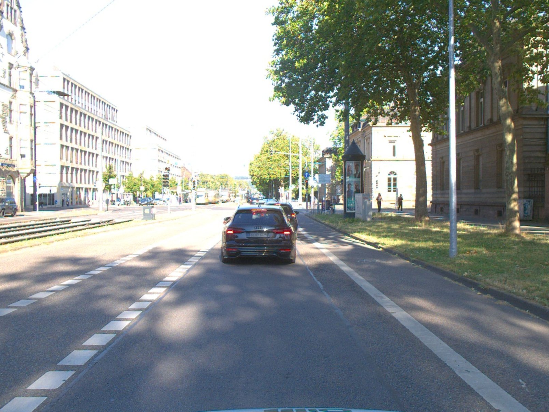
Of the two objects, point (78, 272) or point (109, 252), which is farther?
point (109, 252)

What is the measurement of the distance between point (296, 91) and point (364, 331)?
22.8 meters

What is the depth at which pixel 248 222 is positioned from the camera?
13.3 metres

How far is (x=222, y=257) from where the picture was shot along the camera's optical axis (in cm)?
1341

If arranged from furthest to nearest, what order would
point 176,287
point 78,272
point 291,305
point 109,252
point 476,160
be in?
1. point 476,160
2. point 109,252
3. point 78,272
4. point 176,287
5. point 291,305

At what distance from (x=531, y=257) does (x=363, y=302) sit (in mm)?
5591

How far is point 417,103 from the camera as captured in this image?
31.6 metres

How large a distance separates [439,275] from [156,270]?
6119mm

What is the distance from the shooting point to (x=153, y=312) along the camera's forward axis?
302 inches

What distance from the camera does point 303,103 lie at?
2959cm

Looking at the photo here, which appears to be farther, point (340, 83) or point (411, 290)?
point (340, 83)

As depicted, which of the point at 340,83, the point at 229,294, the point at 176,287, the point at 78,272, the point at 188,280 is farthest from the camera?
the point at 340,83

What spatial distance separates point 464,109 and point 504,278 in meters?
30.6

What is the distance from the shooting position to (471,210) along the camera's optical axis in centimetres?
3653

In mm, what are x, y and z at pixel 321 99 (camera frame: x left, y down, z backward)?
(-2663, -5704, -31195)

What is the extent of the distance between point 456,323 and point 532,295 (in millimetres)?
2060

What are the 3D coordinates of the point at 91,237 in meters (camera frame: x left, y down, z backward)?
(7.30, 1.17, -22.18)

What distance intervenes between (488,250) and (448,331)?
334 inches

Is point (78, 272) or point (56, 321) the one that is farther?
point (78, 272)

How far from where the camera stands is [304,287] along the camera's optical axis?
10061 millimetres

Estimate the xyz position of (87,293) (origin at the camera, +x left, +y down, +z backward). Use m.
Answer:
(3.08, 1.38, -9.18)

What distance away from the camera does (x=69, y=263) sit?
43.5 feet

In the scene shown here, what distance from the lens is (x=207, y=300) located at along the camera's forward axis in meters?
8.72
